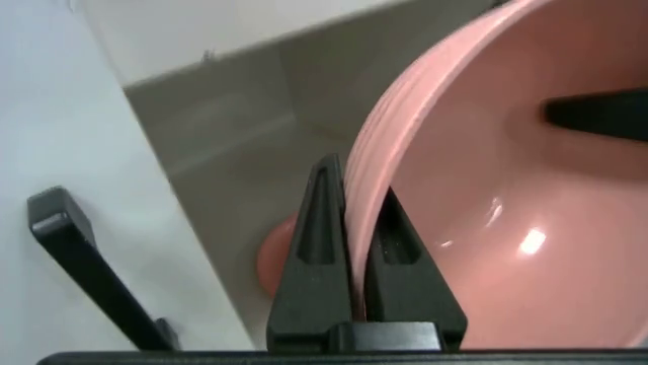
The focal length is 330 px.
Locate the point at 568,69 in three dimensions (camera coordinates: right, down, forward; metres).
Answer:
(0.095, -0.047, 0.129)

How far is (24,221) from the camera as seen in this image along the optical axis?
0.358 feet

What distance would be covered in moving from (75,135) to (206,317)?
0.12m

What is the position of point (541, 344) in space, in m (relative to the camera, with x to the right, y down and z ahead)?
(0.098, 0.071, 0.152)

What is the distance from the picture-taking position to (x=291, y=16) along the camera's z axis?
145 mm

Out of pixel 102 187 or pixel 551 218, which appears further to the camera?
pixel 551 218

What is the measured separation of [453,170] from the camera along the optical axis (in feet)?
0.51

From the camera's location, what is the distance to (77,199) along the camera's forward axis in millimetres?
116

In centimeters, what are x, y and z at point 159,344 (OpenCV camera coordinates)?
(-7.3, 6.8, 14.6)

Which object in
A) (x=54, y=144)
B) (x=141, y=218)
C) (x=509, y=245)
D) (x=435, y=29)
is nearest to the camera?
(x=54, y=144)

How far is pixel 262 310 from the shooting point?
41.6 cm

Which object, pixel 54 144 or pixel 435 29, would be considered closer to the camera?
pixel 54 144

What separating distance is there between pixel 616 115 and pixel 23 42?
200 millimetres

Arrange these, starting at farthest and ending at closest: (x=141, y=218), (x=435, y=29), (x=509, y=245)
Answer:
1. (x=435, y=29)
2. (x=509, y=245)
3. (x=141, y=218)

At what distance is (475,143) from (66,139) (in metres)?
0.16

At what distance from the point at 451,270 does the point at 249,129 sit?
0.58m

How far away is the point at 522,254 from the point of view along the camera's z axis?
0.17 meters

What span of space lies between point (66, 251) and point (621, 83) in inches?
8.20

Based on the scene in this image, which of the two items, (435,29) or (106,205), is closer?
(106,205)

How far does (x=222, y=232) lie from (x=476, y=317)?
41.8cm

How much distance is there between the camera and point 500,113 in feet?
0.48

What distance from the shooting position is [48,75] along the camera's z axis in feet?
0.32

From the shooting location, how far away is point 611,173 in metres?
0.15
